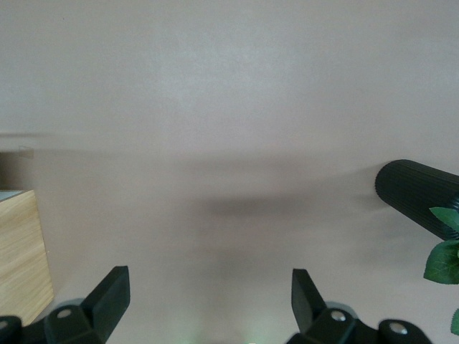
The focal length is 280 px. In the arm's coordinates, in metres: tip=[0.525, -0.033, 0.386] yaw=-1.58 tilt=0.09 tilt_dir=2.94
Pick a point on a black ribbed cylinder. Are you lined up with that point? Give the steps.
Black ribbed cylinder: at (412, 186)
Where the gripper would land: (227, 163)
Error right in the picture ≈ 0.301 m
Error up in the picture ≈ -0.024 m
Picture right, in the arm's axes = (cos(yaw), sin(yaw)) = (cos(-1.58), sin(-1.58)) = (-0.009, -1.000)
Picture up, in the arm's axes = (-sin(yaw), cos(yaw)) = (1.000, -0.009)
Move = error right × picture right + error up × picture up = 0.301 × (-0.009, -1.000) + (-0.024) × (1.000, -0.009) = (-0.027, -0.301) m
New position = tip + move = (0.525, -0.033) + (-0.027, -0.301) = (0.498, -0.334) m
Distance to move = √((-0.027)² + (-0.301)²) = 0.302 m
Lined up (within 0.02 m)? 0.302 ≥ 0.02, so no
